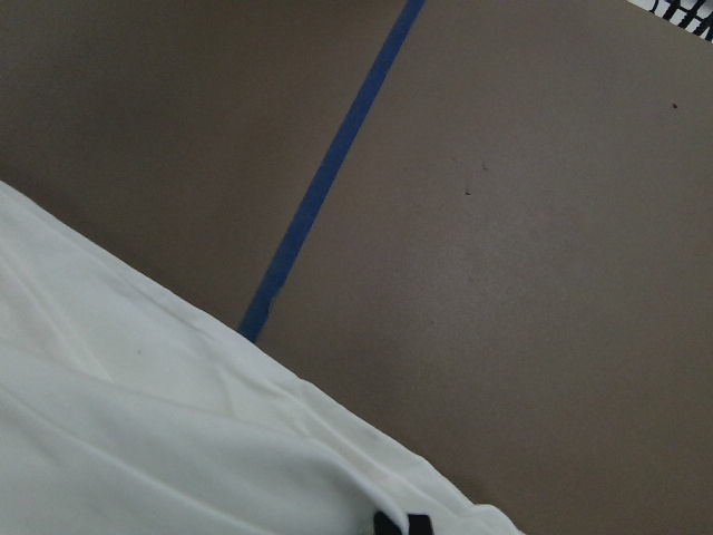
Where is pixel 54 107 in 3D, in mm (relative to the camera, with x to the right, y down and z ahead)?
(-147, -77, 249)

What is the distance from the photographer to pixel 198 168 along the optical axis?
0.832 ft

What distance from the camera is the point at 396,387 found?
0.234m

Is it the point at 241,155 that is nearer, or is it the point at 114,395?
the point at 114,395

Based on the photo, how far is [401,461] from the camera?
0.187 m

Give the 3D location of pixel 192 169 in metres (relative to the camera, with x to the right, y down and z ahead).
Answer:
(-0.081, -0.047, 0.253)

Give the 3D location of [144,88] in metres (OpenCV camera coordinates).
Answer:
(-0.110, -0.091, 0.264)

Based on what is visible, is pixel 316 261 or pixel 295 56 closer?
pixel 316 261

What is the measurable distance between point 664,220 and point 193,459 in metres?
0.289

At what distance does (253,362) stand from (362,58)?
19.2cm

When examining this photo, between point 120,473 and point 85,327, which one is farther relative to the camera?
point 85,327

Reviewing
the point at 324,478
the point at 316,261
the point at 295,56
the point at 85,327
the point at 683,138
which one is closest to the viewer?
the point at 324,478

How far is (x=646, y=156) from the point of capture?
12.73 inches

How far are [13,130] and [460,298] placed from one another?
227mm

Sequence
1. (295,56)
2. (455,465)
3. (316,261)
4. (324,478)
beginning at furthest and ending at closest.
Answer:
1. (295,56)
2. (316,261)
3. (455,465)
4. (324,478)

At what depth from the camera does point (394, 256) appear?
0.258m

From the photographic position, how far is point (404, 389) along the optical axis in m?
0.234

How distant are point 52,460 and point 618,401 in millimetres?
249

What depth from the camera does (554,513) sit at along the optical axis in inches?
9.01

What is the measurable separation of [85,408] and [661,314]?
11.13 inches

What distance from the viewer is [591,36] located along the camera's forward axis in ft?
1.160

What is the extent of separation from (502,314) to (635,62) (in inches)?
8.78

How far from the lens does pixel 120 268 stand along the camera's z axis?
223mm
